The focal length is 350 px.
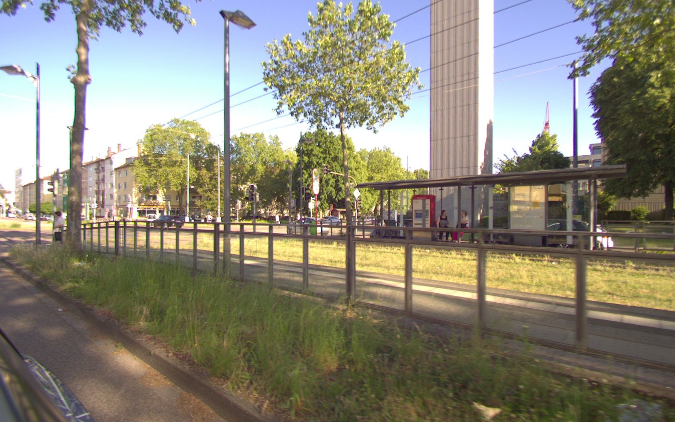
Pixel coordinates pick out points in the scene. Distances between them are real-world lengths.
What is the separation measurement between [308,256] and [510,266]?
610 cm

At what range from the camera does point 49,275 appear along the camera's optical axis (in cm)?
765

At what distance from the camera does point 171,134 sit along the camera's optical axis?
2791 inches

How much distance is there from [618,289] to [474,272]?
8.90 ft

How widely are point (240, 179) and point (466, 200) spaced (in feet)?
152

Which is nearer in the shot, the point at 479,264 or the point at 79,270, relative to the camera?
the point at 79,270

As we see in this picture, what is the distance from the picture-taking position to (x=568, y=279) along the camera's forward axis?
7.29m

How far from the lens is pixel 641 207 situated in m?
36.9

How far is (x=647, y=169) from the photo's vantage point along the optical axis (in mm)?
29580

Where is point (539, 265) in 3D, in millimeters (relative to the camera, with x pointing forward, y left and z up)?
(9633, -5689, -1495)

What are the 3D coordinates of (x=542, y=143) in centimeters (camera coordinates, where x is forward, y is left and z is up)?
(5914, -3541, 1093)

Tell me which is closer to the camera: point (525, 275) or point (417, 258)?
point (525, 275)

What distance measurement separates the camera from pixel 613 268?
347 inches

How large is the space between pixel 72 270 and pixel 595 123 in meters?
39.1

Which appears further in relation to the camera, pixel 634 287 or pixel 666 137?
pixel 666 137

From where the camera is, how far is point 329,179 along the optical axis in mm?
58744

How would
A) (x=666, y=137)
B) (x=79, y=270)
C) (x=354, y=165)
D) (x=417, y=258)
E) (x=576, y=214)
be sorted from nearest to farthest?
(x=79, y=270)
(x=417, y=258)
(x=576, y=214)
(x=666, y=137)
(x=354, y=165)

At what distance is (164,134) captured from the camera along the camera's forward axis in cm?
7112

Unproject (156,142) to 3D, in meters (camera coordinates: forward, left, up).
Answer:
(74.63, 37.41, 13.81)

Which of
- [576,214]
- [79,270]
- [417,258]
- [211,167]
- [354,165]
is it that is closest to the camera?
[79,270]

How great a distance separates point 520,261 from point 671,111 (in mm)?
30651

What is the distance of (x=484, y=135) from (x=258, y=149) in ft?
159

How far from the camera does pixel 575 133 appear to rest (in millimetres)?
25087
